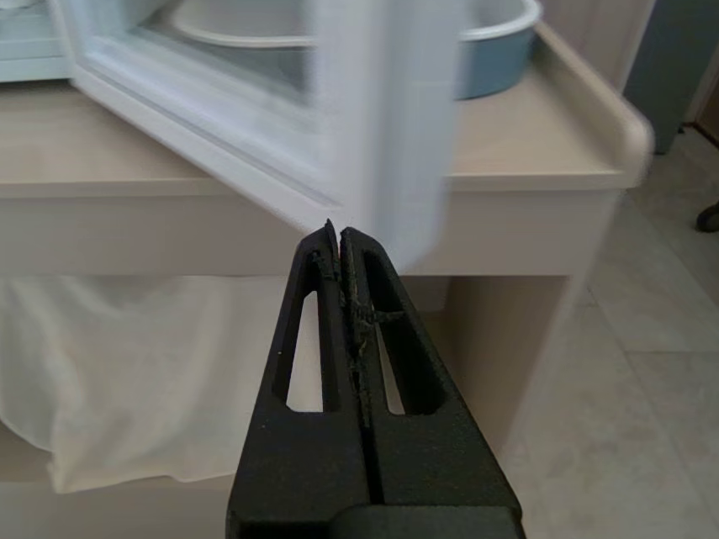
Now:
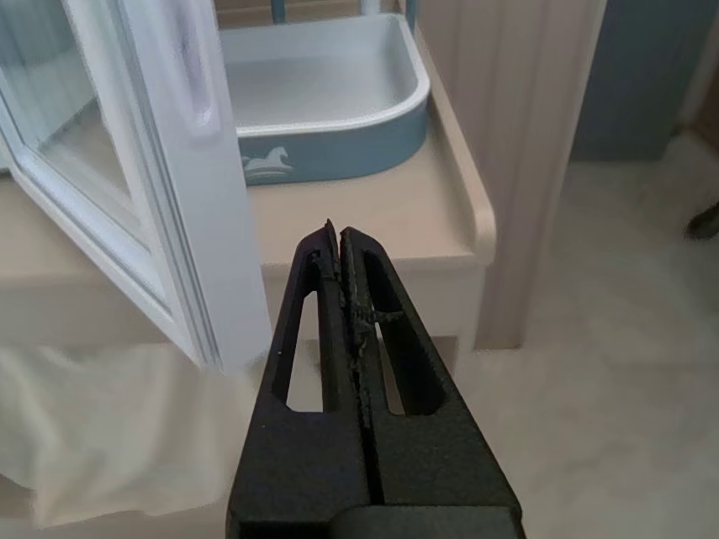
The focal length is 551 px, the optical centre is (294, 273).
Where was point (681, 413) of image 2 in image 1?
[698, 399]
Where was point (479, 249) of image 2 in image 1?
[628, 166]
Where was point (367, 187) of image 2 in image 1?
[475, 111]
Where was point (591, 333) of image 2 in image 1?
[606, 318]
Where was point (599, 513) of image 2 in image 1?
[620, 496]
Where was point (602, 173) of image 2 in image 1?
hidden
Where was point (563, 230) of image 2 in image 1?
hidden
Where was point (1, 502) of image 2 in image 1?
[12, 464]
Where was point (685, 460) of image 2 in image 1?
[704, 445]
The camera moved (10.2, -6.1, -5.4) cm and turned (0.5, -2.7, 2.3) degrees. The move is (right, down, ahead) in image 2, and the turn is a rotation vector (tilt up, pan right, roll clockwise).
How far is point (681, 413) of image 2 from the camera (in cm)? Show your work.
In image 1: (698, 399)
Lens distortion: small
Without the rotation = (698, 399) rotated by (-0.5, 2.7, -2.3) degrees = (745, 391)
Parallax in x = 745 - 681 = 64 px
Pixels from centre = 745 - 294 = 451 px
Depth = (focal length * move right - pixels from centre * move ahead) / parallax = (551 * 10.2 - 451 * (-5.4)) / 64 = (5620.2 - (-2435.4)) / 64 = 8055.6 / 64 = 125.9 cm
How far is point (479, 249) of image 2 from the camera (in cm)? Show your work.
In image 1: (628, 166)
Lens distortion: small
Without the rotation = (628, 166) rotated by (-0.5, 2.7, -2.3) degrees = (659, 154)
Parallax in x = 659 - 479 = 180 px
Pixels from centre = 659 - 294 = 365 px
Depth = (focal length * move right - pixels from centre * move ahead) / parallax = (551 * 10.2 - 365 * (-5.4)) / 180 = (5620.2 - (-1971)) / 180 = 7591.2 / 180 = 42.2 cm
